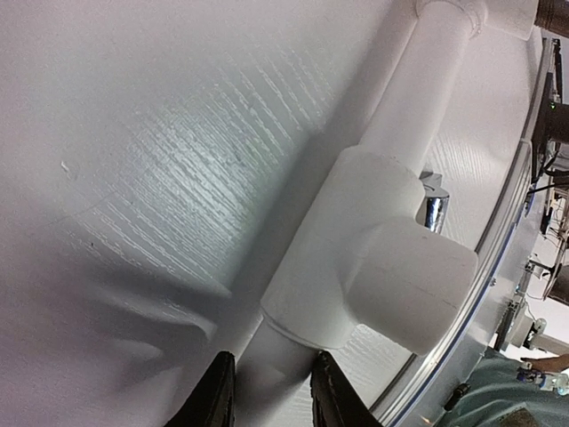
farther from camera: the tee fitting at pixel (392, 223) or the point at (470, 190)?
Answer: The point at (470, 190)
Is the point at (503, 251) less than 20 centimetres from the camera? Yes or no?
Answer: No
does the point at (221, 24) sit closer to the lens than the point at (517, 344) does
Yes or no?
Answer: Yes
